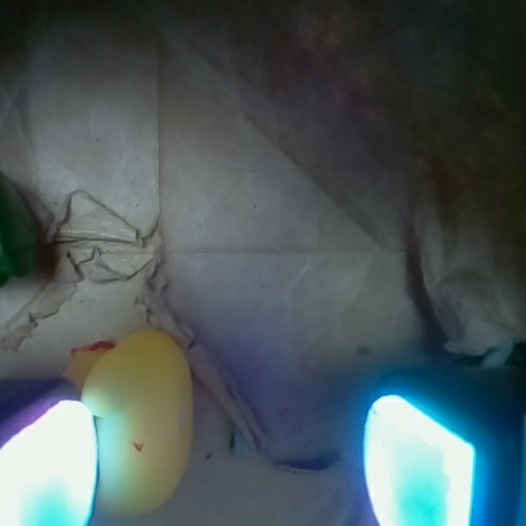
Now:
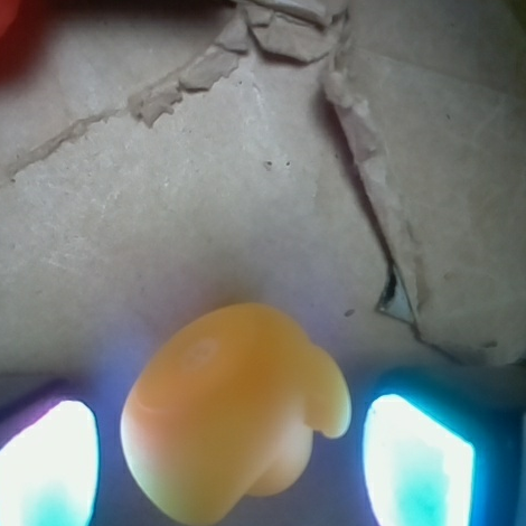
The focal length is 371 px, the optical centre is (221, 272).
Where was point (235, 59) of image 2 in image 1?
[73, 285]
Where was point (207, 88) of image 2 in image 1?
[55, 312]
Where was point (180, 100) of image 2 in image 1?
[36, 325]
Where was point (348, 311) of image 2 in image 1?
[208, 454]
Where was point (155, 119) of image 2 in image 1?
[18, 345]
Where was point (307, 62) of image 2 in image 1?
[131, 275]
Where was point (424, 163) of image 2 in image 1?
[246, 329]
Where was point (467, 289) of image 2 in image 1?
[303, 419]
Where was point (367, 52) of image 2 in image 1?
[182, 251]
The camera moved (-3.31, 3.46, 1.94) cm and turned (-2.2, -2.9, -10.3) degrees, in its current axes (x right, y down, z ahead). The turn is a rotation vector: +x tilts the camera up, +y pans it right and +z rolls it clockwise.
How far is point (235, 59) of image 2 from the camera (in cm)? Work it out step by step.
Same point in image 1: (73, 285)
Lens distortion: small
With the camera's turn undone = (73, 285) rotated by (2.2, 2.9, 10.3) degrees = (95, 246)
Parallax in y = 246 - 59 = 187 px
Pixels from centre = 246 - 272 = -26 px
Depth = (focal length * move down - pixels from centre * move ahead) / parallax = (371 * 3.46 - (-26) * 1.94) / 187 = (1283.66 - (-50.44)) / 187 = 1334.1 / 187 = 7.1 cm
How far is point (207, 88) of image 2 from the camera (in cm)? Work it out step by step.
Same point in image 1: (55, 312)
Lens distortion: small
With the camera's turn undone = (55, 312) rotated by (2.2, 2.9, 10.3) degrees = (74, 269)
Parallax in y = 269 - 88 = 181 px
Pixels from centre = 269 - 272 = -3 px
Depth = (focal length * move down - pixels from centre * move ahead) / parallax = (371 * 3.46 - (-3) * 1.94) / 181 = (1283.66 - (-5.82)) / 181 = 1289.48 / 181 = 7.1 cm
